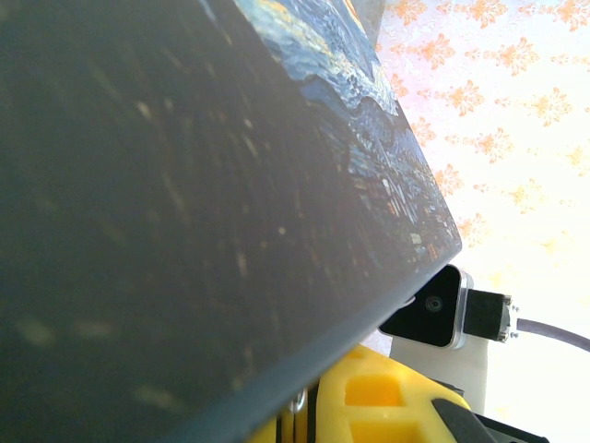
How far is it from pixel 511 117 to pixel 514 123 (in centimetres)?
1.1

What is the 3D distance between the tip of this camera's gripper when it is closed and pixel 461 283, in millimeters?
122

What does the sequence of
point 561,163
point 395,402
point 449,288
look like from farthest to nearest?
point 561,163 → point 449,288 → point 395,402

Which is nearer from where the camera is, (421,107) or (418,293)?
(418,293)

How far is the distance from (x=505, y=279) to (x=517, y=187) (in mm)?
149

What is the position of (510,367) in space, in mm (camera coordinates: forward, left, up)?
(589, -360, -238)

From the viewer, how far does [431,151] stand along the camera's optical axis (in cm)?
62.4

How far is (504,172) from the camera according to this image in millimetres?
584

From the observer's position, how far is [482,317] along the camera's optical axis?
0.179m

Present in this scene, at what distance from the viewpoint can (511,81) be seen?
0.577 meters

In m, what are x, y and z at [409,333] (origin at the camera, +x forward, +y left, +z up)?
(0.189, -0.062, -0.058)

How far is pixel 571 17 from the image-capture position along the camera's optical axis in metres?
0.546

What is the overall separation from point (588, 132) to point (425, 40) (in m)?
0.292

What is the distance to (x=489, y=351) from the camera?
18.2 cm

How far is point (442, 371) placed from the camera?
0.608 feet

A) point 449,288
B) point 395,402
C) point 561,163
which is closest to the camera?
point 395,402

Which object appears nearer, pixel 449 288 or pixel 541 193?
pixel 449 288

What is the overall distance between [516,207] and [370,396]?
0.620 meters

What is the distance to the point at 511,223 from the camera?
0.582m

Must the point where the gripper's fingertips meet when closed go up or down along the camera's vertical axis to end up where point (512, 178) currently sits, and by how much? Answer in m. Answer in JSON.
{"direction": "up", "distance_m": 0.105}

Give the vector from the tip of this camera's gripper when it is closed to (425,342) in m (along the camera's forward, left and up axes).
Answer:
(0.090, -0.067, -0.026)

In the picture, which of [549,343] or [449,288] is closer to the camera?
[449,288]

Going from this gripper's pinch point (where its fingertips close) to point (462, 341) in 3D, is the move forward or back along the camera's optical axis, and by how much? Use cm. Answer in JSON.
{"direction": "forward", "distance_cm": 9.1}

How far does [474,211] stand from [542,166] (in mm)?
120

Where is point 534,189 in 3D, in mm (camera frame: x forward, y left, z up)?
(570, -386, 52)

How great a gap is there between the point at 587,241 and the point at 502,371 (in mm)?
244

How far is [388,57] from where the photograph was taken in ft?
2.121
